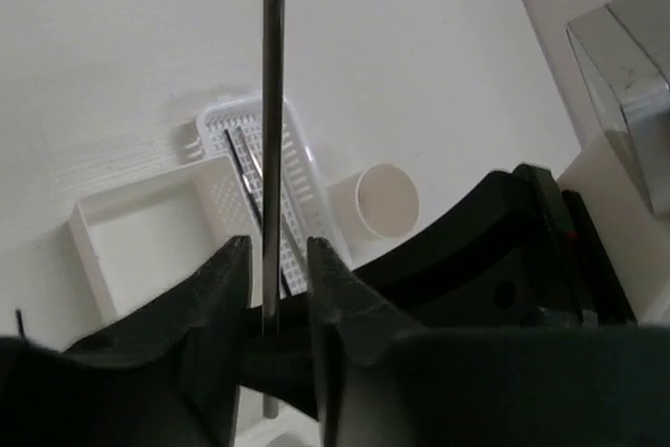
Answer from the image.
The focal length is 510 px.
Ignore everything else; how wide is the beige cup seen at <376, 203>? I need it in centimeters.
About 8.7 cm.

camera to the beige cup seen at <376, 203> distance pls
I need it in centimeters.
About 55.9 cm.

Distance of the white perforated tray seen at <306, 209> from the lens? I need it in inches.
About 20.5 in.

